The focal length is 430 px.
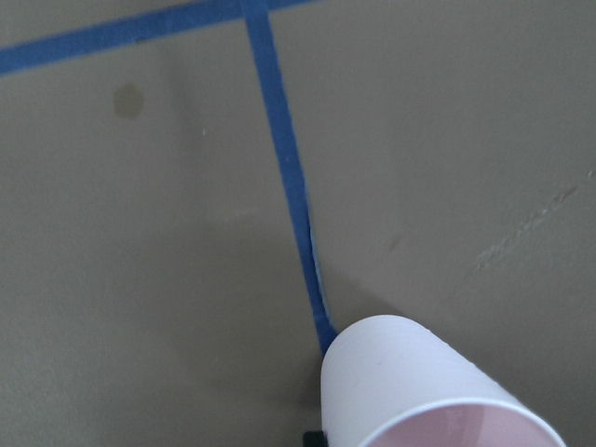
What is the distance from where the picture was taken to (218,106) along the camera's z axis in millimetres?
191

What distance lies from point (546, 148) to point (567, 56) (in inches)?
1.63

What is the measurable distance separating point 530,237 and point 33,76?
0.237 metres

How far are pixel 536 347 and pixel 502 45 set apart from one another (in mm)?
148

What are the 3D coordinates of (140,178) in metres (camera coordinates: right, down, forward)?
(-0.071, -0.021, 0.195)

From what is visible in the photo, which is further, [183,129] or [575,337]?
[575,337]

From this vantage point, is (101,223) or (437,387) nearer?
(437,387)

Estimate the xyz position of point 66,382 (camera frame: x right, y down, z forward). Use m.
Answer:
(-0.113, 0.076, 0.211)

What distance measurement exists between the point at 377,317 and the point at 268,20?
144mm

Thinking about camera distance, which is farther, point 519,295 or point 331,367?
point 519,295

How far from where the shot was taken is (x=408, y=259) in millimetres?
208

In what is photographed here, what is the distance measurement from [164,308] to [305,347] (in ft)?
0.233

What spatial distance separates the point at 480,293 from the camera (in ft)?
0.697

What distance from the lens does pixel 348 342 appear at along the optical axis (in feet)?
0.649

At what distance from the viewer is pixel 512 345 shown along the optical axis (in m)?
0.218

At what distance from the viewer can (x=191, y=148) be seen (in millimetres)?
193

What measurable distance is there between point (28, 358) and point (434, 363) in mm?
187

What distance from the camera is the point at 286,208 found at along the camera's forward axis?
0.658 ft

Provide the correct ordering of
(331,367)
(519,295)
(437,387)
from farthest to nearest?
1. (519,295)
2. (331,367)
3. (437,387)

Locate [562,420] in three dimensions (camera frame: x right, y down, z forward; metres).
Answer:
(0.140, 0.103, 0.228)

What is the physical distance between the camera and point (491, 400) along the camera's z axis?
5.83 inches

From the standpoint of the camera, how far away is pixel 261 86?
0.624 ft

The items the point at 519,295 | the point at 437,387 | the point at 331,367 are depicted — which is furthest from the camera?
the point at 519,295
